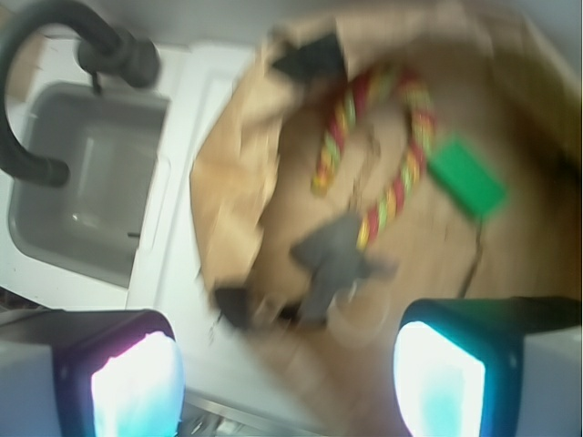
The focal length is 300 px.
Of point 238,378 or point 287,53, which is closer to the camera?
point 287,53

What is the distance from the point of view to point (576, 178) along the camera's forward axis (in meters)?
0.202

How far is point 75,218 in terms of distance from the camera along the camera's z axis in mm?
356

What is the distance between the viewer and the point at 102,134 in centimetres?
34.8

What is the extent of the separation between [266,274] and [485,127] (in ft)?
0.693

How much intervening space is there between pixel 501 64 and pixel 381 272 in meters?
0.150

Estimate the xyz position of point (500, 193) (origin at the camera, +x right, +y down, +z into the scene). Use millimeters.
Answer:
(170, -23, 219)

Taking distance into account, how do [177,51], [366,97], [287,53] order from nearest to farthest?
1. [287,53]
2. [366,97]
3. [177,51]

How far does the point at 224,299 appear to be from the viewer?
0.444 ft

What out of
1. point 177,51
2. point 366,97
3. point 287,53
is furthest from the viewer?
point 177,51

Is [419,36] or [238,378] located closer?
[419,36]

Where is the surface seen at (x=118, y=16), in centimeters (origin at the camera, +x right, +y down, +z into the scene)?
(-14.2, -18.5, 25.2)

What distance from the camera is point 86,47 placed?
0.796 feet

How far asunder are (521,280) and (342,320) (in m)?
0.147

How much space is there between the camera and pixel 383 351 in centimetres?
23.8

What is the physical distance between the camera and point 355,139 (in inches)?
9.48

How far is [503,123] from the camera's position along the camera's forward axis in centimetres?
22.4

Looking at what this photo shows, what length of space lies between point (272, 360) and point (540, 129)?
25.6cm

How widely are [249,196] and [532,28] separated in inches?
6.87

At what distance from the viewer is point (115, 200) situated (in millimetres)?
352

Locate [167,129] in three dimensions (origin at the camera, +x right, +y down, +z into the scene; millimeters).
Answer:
(-97, -82, 262)

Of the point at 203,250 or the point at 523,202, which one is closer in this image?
the point at 203,250

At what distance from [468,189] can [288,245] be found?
145 millimetres
